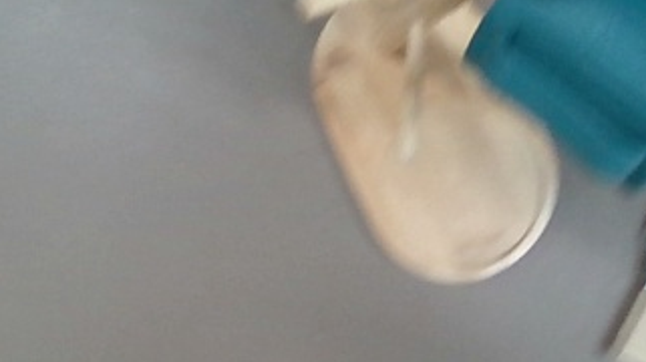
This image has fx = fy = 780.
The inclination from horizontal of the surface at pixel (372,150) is 1 deg.
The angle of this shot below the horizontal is 83 deg.
